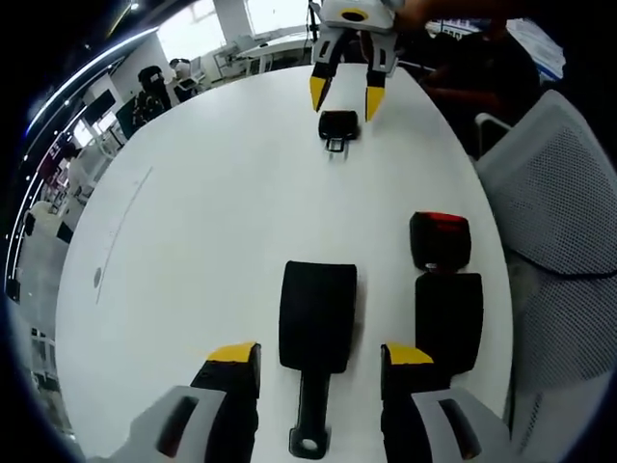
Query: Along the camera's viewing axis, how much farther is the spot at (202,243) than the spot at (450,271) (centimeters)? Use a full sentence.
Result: The additional distance from the camera to the spot at (202,243), beyond the spot at (450,271), is 5.4 cm.
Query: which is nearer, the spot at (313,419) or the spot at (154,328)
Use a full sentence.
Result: Of the spot at (313,419) and the spot at (154,328), the one in front from the camera's view is the spot at (313,419).
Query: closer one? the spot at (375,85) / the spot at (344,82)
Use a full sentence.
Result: Out of the spot at (375,85) and the spot at (344,82), closest to the camera is the spot at (375,85).
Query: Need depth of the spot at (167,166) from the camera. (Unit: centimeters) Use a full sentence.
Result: From where the picture was taken, the spot at (167,166) is about 27.4 cm away.
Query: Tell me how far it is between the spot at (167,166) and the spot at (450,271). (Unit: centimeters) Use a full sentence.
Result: A straight line from the spot at (167,166) to the spot at (450,271) would be 43.0 cm long.
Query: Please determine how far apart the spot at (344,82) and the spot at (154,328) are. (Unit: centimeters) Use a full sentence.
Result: The Euclidean distance from the spot at (344,82) to the spot at (154,328) measures 52.1 cm.
